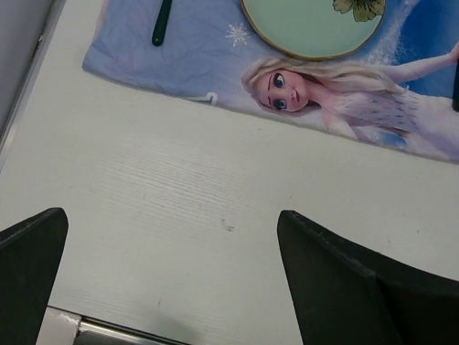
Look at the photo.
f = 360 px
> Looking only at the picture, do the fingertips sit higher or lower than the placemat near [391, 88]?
In the picture, the fingertips appear lower than the placemat near [391, 88].
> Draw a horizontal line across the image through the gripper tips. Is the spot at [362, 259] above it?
No.
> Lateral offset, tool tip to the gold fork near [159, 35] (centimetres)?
Should be 3.0 centimeters to the left.
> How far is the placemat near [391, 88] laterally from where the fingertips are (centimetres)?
Best guess: 27.6 centimeters to the right.
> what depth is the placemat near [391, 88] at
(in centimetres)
Close to 46.8 centimeters.
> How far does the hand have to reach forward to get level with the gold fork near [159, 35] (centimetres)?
35.2 centimeters along the approach axis.
